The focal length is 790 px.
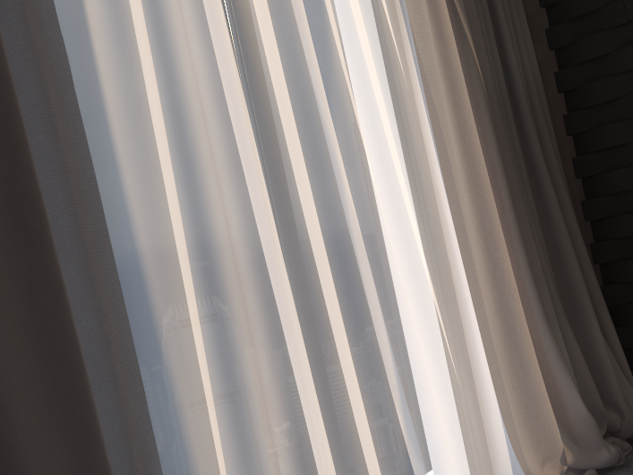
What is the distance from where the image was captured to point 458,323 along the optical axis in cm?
277

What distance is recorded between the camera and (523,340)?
2874 millimetres

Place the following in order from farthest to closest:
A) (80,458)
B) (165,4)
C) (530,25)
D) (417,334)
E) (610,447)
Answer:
(530,25)
(610,447)
(417,334)
(165,4)
(80,458)

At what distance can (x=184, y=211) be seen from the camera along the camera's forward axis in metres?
1.96

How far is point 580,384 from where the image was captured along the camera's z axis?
3.09 m

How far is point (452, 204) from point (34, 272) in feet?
5.54

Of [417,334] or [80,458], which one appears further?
[417,334]

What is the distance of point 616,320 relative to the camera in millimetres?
3419

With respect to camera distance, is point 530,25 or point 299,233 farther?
point 530,25

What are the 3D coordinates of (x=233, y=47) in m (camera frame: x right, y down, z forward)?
(-0.22, -0.51, 2.18)

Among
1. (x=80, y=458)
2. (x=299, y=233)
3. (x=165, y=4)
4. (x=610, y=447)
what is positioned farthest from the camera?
(x=610, y=447)

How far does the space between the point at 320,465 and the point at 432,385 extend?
685 mm

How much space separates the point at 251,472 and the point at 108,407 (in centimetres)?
51

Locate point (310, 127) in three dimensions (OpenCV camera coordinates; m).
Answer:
(-0.02, -0.32, 2.32)

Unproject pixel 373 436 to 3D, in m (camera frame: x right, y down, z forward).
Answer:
(0.17, 0.59, 2.33)

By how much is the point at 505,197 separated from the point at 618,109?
787 millimetres

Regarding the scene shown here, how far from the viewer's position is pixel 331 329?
2.16m

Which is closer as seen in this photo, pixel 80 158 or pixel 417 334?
pixel 80 158

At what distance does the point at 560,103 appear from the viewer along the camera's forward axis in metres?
3.56

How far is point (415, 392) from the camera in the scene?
2.48m

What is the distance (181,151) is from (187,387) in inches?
22.1

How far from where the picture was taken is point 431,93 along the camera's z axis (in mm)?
2839

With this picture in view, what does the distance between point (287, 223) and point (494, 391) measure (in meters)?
1.20
